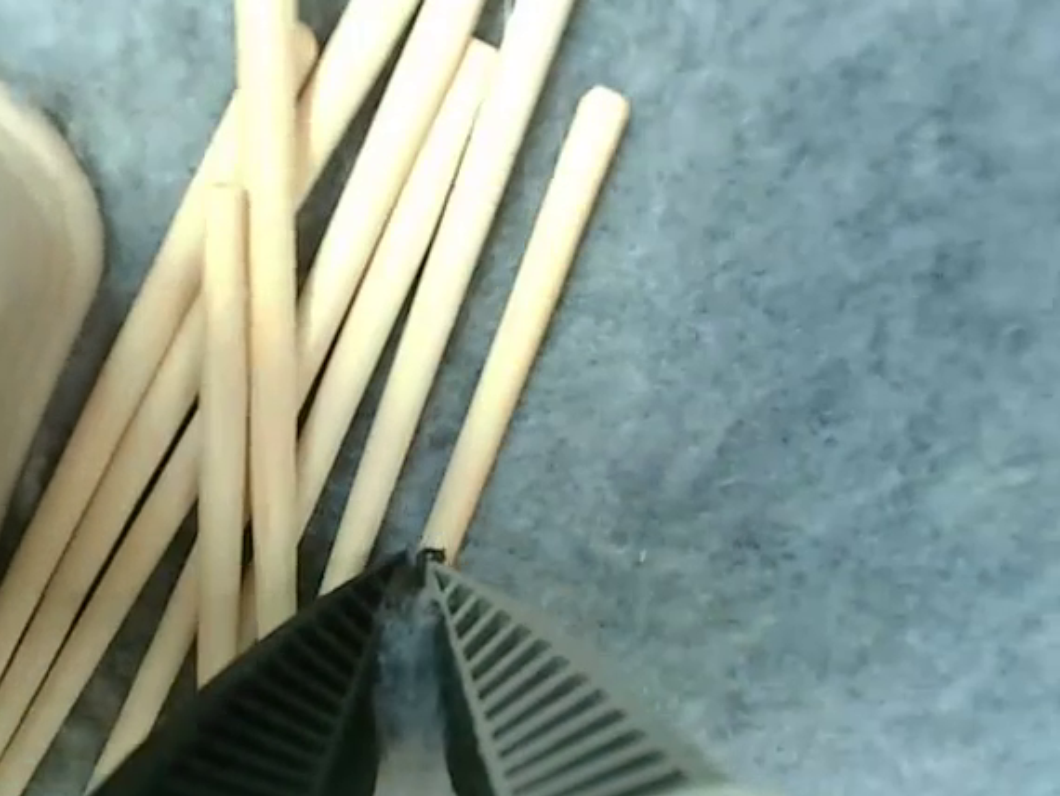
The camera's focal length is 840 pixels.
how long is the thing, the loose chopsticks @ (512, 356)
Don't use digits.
Seven centimetres.
